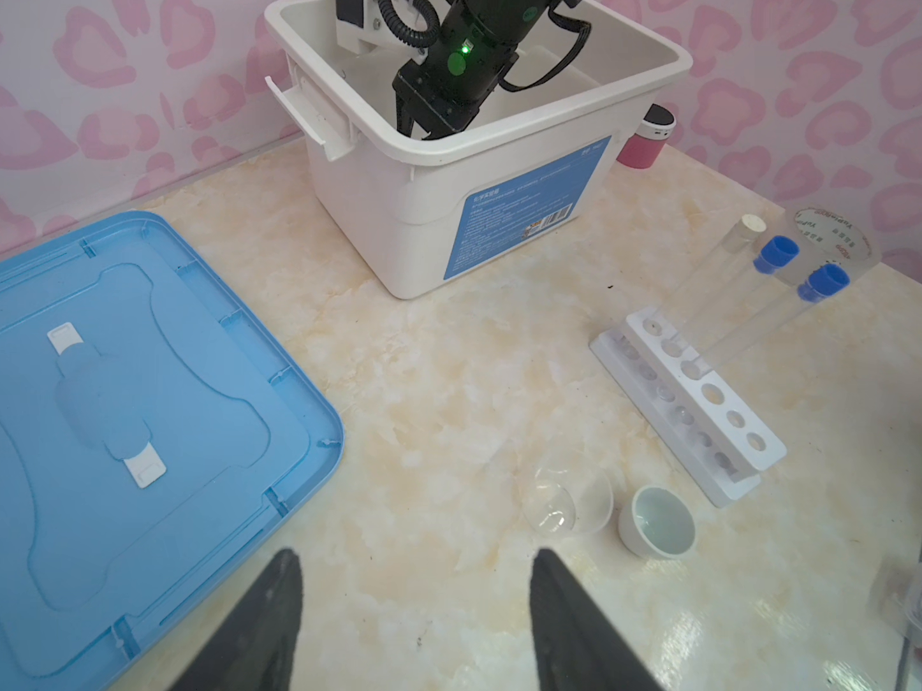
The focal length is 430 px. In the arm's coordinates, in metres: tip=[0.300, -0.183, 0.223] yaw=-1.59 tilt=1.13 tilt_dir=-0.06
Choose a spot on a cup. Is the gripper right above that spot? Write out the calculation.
Cup: at (655, 516)
Spot straight below the gripper: (377, 644)
Gap right in the image ≈ 0.197 m
Gap up in the image ≈ 0.069 m
Image right, in the arm's axes = (cos(yaw), sin(yaw)) = (cos(-1.59), sin(-1.59)) = (-0.019, -1.000)
Image up, in the arm's axes = (-sin(yaw), cos(yaw)) = (1.000, -0.019)
Move = gap right · image right + gap up · image up = 0.197 · (-0.019, -1.000) + 0.069 · (1.000, -0.019) = (0.065, -0.198) m
New position = tip + move = (0.300, -0.183) + (0.065, -0.198) = (0.365, -0.381) m
Length of the move = √(0.065² + (-0.198)²) = 0.208 m
Lined up (within 0.02 m)? 0.208 ≥ 0.02, so no
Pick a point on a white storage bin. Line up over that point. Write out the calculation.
White storage bin: at (434, 205)
Spot straight below the gripper: (377, 644)
Gap right in the image ≈ 0.029 m
Gap up in the image ≈ 0.243 m
Image right, in the arm's axes = (cos(yaw), sin(yaw)) = (cos(-1.59), sin(-1.59)) = (-0.019, -1.000)
Image up, in the arm's axes = (-sin(yaw), cos(yaw)) = (1.000, -0.019)
Move = gap right · image right + gap up · image up = 0.029 · (-0.019, -1.000) + 0.243 · (1.000, -0.019) = (0.242, -0.034) m
New position = tip + move = (0.300, -0.183) + (0.242, -0.034) = (0.542, -0.217) m
Length of the move = √(0.242² + (-0.034)²) = 0.244 m
Lined up to begin with (within 0.02 m)? 0.244 ≥ 0.02, so no
